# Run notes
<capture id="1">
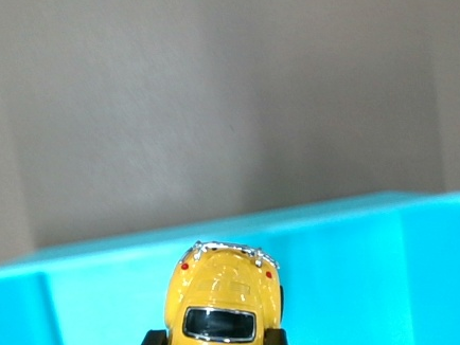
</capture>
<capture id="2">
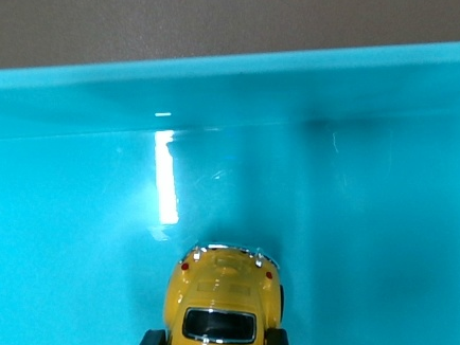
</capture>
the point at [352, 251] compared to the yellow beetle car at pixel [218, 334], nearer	The yellow beetle car at pixel [218, 334].
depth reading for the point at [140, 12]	175 mm.
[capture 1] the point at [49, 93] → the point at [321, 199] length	219 mm.
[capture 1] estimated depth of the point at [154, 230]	315 mm.
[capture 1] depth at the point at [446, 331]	285 mm.
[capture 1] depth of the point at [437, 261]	286 mm.
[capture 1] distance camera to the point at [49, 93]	308 mm.
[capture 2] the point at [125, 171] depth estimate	183 mm.
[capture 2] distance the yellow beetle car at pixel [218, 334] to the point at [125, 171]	83 mm.
